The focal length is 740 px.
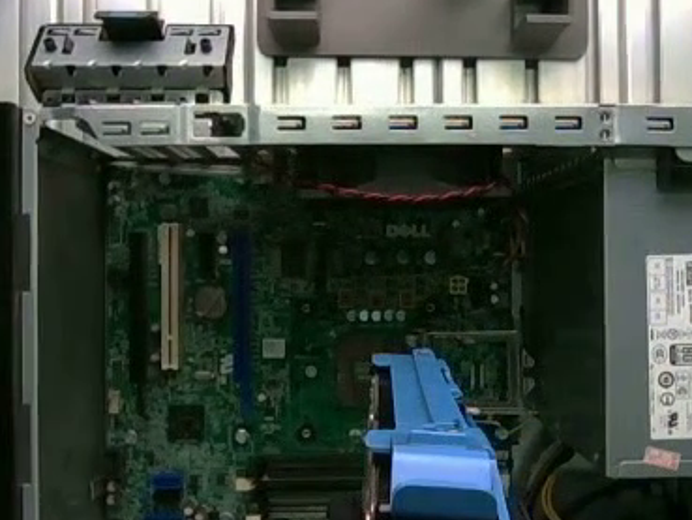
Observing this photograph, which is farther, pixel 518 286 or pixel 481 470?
pixel 518 286

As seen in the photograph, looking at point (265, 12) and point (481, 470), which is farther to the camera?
point (265, 12)

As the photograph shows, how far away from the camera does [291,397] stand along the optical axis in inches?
17.69

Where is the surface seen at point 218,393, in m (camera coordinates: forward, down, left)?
(0.449, 0.080, 0.076)

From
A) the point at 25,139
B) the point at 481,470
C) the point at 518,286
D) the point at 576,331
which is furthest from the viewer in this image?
the point at 518,286

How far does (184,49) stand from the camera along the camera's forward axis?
33.4 cm

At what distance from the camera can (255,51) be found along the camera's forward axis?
1.516 feet

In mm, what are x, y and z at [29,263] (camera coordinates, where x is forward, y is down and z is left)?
(299, 1, 126)

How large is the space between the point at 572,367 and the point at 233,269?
0.20 metres

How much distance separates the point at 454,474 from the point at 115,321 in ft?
1.18

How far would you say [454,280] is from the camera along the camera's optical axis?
0.44 metres

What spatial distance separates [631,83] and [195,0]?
11.00 inches

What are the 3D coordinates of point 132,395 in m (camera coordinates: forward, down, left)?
(0.450, 0.081, 0.127)

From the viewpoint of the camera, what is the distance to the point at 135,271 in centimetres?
44.5

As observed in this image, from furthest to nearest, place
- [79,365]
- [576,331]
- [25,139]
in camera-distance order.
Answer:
[79,365]
[576,331]
[25,139]

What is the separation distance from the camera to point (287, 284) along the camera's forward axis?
17.67 inches

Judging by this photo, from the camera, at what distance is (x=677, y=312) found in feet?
1.00

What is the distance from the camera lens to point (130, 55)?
33.3 centimetres

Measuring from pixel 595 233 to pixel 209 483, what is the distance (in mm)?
273

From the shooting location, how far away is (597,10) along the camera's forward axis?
46.3 centimetres

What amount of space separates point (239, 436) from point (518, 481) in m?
0.17

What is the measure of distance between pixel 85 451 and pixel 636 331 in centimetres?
30.3

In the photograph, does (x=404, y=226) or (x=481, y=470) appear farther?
(x=404, y=226)
